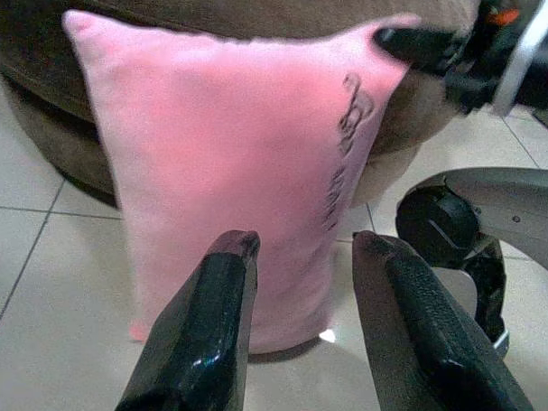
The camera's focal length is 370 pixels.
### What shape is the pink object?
Roughly rectangular, with pointed corners

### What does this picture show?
A pink pillow stands on a pale tiled floor against a brown upholstered piece of furniture, with dark gripper fingers in front and other robot parts at the right.

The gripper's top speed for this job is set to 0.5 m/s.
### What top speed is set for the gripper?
The top speed is set to 0.5 m/s.

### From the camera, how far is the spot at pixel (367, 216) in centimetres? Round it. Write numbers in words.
Seventy-two centimetres.

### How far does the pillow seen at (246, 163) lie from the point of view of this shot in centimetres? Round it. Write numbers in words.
Twenty-nine centimetres.

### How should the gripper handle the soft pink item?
Pinch a good fold of the fabric firmly and lift it slowly so it doesn't slip.

